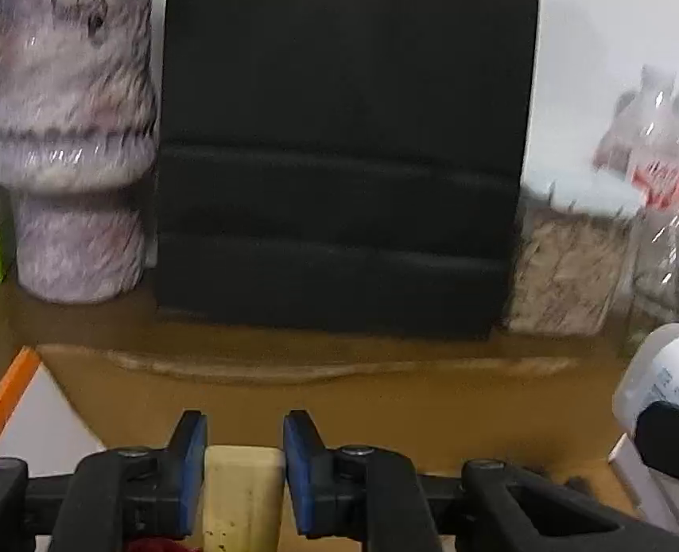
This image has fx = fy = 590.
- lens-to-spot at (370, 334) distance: 44.2 centimetres
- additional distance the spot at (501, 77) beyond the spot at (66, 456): 14.2 centimetres
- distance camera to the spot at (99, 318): 41.9 centimetres
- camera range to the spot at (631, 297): 45.1 centimetres
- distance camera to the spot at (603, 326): 47.1 centimetres
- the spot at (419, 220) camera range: 41.6 centimetres
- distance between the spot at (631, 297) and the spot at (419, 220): 19.9 centimetres
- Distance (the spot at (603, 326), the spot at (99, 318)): 40.9 centimetres
